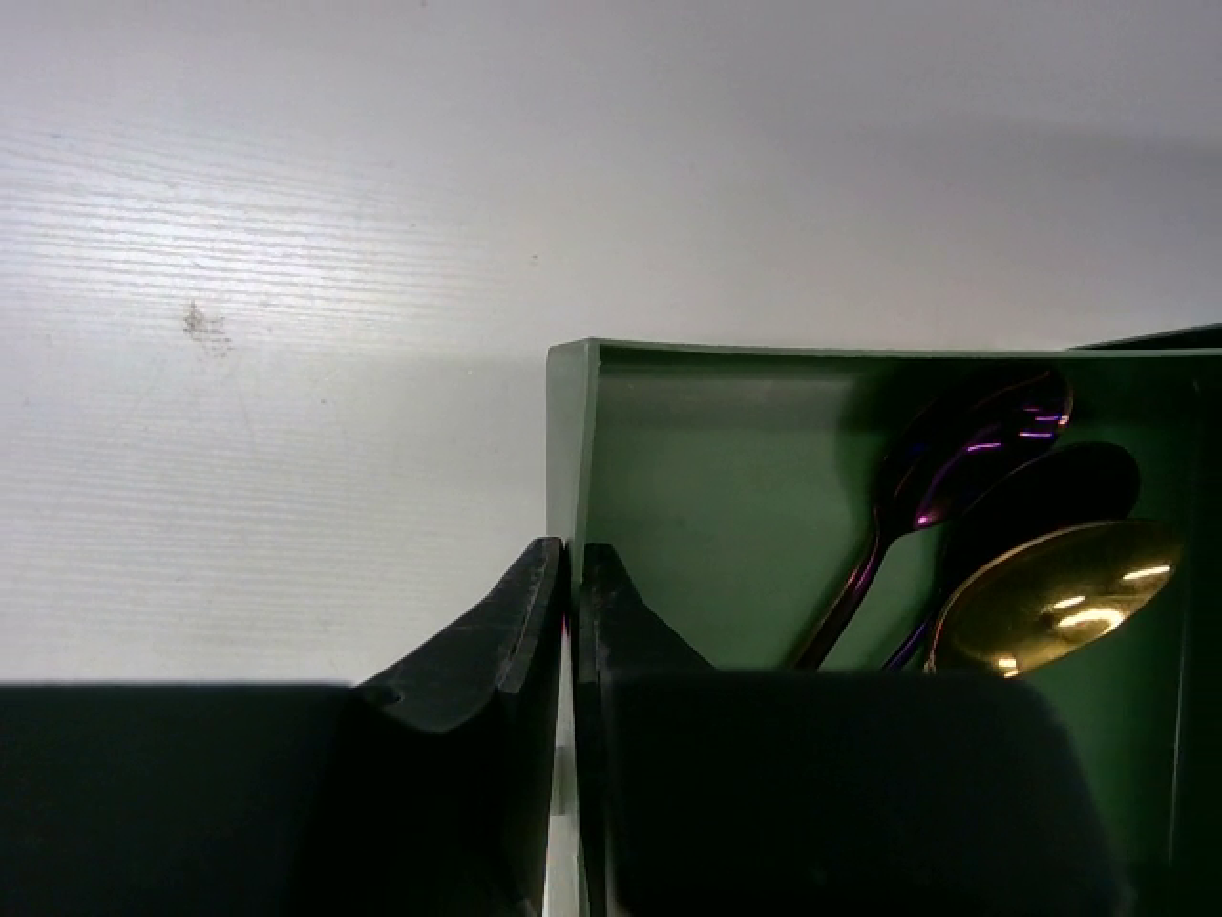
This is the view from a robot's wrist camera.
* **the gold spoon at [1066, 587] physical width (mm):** 29
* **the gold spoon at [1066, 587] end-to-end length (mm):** 62
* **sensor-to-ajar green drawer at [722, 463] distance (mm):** 183
